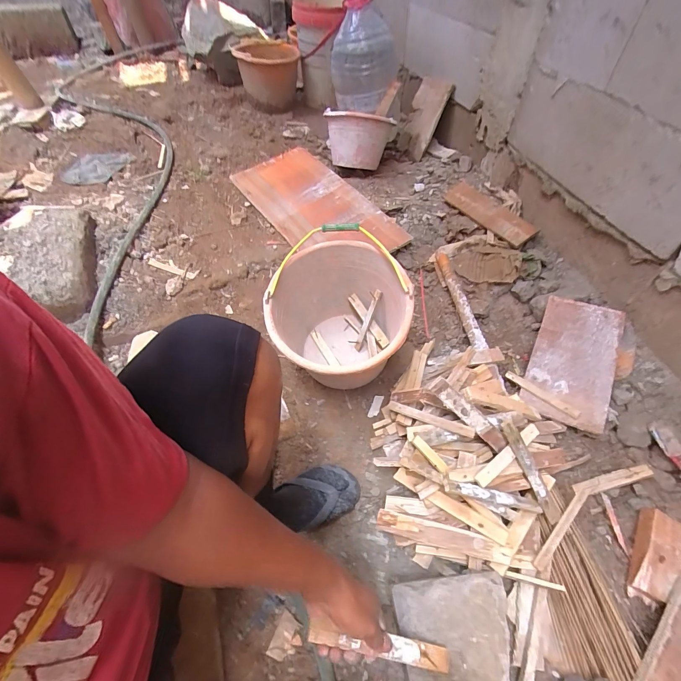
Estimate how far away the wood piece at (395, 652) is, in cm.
42.9
